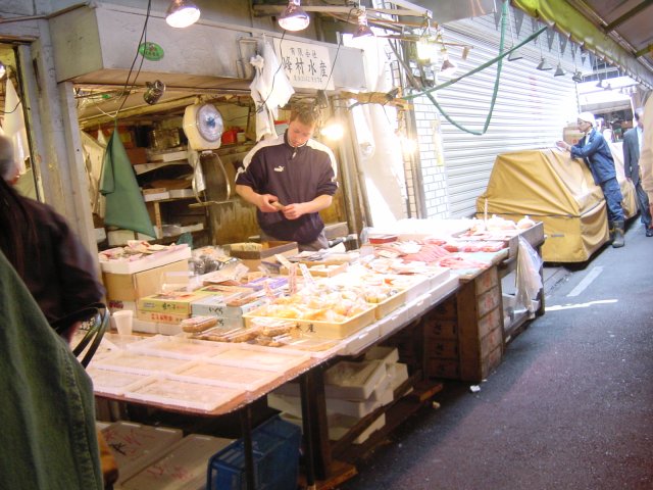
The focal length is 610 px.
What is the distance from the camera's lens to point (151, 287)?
15.7 feet

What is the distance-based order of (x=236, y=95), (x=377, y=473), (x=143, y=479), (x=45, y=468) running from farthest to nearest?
(x=236, y=95)
(x=377, y=473)
(x=143, y=479)
(x=45, y=468)

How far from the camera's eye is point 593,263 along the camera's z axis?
1082cm

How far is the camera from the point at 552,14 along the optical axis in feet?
22.6

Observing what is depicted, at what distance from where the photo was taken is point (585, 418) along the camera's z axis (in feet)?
15.3

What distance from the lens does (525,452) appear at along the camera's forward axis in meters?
4.25

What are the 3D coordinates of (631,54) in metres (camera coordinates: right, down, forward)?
(6.36, -3.97, 12.66)

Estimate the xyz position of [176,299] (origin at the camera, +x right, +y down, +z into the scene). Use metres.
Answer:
(-1.07, 0.39, 4.33)

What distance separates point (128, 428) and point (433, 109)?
24.7 ft

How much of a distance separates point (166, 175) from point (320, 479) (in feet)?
19.2

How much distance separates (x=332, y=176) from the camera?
6629mm

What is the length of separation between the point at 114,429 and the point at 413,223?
468 cm

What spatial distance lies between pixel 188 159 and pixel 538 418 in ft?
17.7

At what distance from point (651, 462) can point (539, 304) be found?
3.97 meters

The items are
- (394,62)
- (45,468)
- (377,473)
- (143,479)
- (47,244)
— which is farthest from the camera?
(394,62)

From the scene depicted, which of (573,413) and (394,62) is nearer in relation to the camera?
(573,413)

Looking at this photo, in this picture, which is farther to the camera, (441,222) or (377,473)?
(441,222)

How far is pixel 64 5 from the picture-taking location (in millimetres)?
4922

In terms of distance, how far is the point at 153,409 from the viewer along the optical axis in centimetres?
514

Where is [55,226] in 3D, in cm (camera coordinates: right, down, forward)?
(-125, -9, 281)

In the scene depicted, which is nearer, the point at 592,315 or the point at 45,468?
the point at 45,468

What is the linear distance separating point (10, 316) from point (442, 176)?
9574mm

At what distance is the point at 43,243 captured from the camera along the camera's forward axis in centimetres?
274
